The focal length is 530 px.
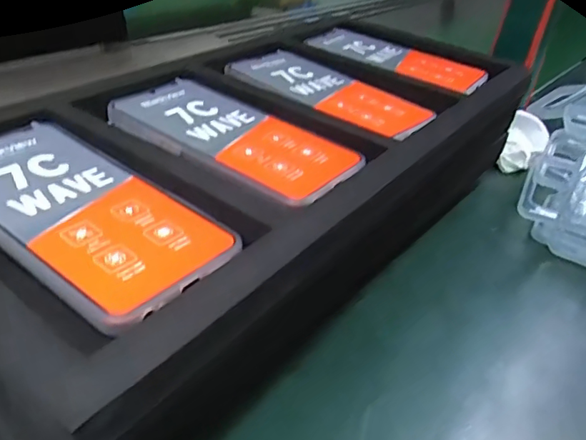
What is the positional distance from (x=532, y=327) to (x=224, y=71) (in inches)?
12.05

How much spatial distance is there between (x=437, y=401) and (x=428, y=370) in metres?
0.021

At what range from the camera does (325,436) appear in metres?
0.292

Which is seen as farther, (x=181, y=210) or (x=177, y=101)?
(x=177, y=101)

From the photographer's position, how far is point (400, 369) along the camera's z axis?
0.328m

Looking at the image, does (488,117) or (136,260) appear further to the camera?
(488,117)

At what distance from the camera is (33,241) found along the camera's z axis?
23.3 cm

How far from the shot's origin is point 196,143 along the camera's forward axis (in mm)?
326

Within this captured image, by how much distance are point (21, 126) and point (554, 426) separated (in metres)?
0.365

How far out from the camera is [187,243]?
0.245m

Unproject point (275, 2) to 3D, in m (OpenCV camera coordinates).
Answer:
(-0.087, -1.076, 2.606)

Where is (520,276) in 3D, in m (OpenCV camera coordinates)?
(0.186, 0.046, 0.430)

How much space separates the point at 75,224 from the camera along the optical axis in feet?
0.810

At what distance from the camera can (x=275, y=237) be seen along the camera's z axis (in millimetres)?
242

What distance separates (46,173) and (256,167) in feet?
0.372

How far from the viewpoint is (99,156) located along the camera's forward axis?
0.298m

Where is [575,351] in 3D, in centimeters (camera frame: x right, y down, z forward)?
(19.9, 9.2, 37.1)

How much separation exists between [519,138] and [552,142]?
31 millimetres

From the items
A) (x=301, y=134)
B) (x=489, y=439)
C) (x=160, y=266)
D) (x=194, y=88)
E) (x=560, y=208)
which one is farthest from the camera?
(x=560, y=208)

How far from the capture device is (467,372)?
1.099 feet

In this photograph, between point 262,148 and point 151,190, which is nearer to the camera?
point 151,190

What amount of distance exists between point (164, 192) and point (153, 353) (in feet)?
0.371

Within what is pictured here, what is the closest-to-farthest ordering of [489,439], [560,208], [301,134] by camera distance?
[489,439] < [301,134] < [560,208]
